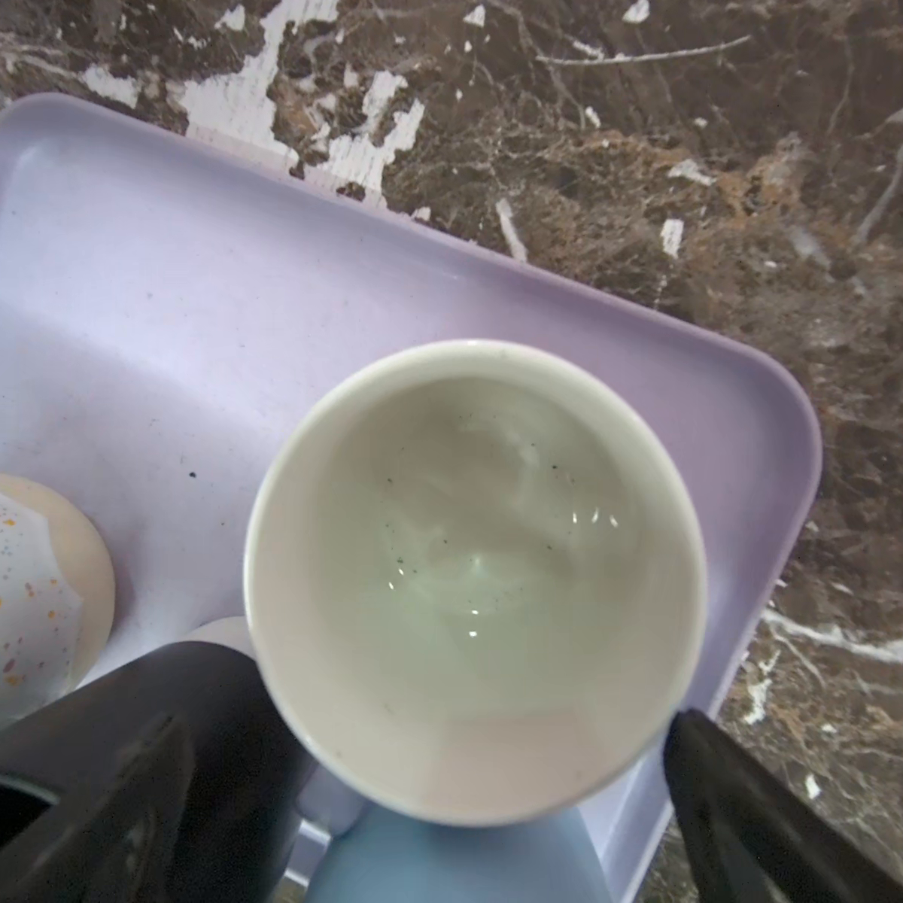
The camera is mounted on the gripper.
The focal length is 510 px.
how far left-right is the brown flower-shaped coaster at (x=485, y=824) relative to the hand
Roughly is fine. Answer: brown flower-shaped coaster not visible
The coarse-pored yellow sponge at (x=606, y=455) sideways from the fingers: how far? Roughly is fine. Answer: can't see any coarse-pored yellow sponge
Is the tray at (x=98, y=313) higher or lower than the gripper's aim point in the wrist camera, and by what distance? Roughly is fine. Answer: up by 4 centimeters
